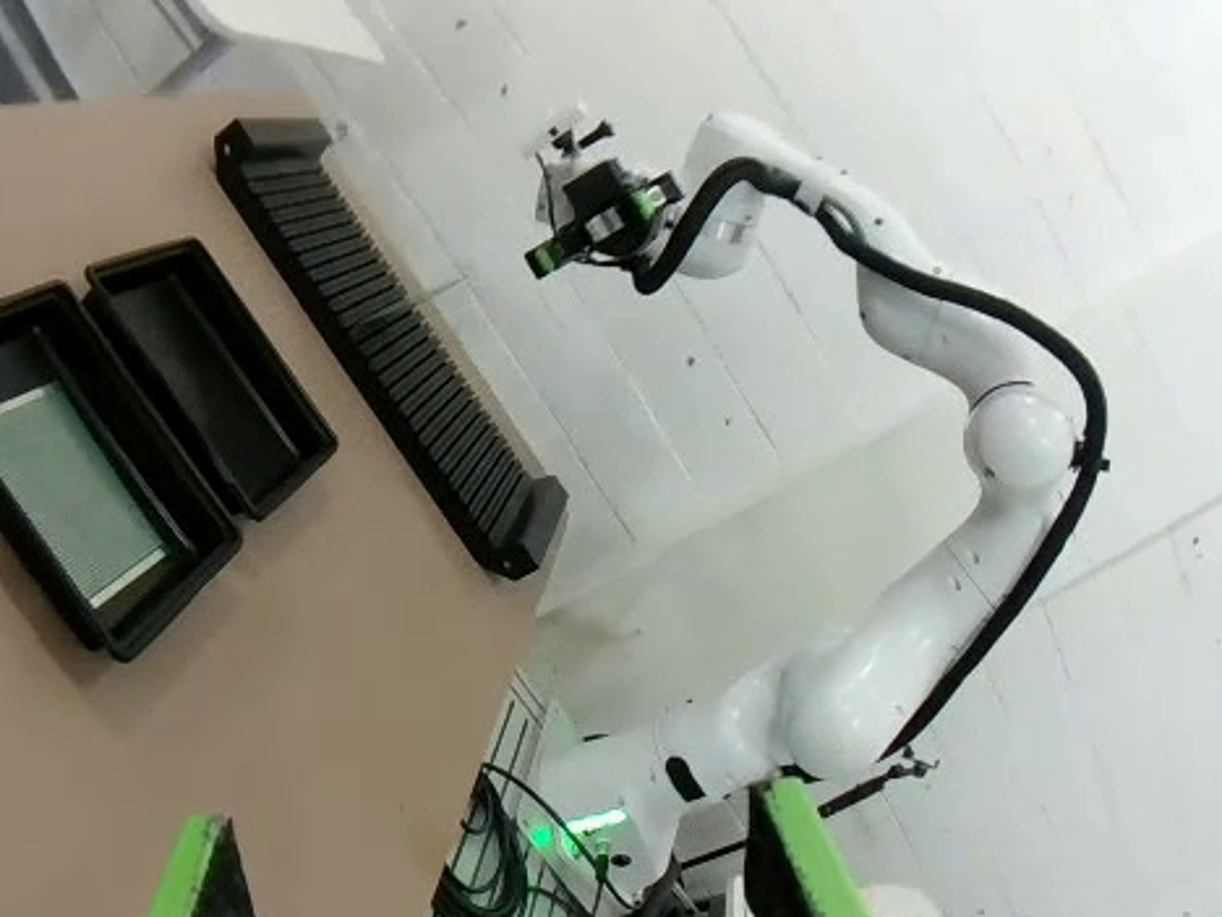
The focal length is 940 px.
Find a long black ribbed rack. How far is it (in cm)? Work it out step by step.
Position in the image: (505, 510)
Opposite edges: (250, 123), (543, 562)
Apparent size = √((543 - 250)² + (562 - 123)²) = 528 px
Real size ≈ 46.1 cm
Depth = focal length · real size / apparent size = 940 · 46.1 / 528 = 82.1 cm
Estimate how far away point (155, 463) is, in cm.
50.5
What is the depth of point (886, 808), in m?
2.178
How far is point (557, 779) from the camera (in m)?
1.001
